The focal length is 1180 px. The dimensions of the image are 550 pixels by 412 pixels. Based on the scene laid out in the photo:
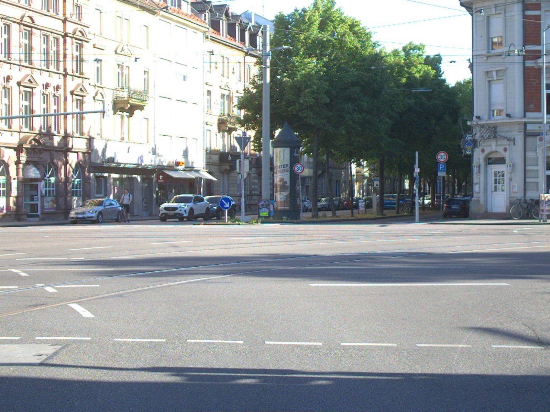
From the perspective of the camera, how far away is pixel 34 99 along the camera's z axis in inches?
2700

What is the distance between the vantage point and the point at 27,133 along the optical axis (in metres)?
67.5

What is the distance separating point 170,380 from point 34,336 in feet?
8.42

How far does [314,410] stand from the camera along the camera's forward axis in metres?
7.82

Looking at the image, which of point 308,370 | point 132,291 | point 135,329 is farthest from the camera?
point 132,291

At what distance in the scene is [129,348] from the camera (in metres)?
10.4

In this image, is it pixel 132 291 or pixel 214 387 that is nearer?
pixel 214 387

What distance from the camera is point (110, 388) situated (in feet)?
27.9

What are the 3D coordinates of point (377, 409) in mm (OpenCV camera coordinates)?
(693, 1370, 8000)

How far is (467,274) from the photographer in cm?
1918

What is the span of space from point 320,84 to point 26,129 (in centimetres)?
1697

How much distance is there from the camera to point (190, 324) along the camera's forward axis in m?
12.2

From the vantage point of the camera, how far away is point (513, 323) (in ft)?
42.0

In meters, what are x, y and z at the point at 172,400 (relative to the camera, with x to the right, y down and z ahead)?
(-0.71, 1.33, 8.10)

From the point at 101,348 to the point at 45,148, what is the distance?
60.0 m

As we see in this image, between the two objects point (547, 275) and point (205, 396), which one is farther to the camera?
point (547, 275)

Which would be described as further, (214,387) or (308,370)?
(308,370)

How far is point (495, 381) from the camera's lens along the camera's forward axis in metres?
9.12

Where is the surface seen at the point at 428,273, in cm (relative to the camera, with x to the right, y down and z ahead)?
(250, 109, 1926)

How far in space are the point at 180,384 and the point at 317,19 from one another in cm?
6068

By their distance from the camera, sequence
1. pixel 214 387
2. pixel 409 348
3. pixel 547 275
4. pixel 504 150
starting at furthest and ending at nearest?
pixel 504 150, pixel 547 275, pixel 409 348, pixel 214 387

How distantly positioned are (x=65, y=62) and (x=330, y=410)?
6653 cm

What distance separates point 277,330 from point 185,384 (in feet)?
10.6
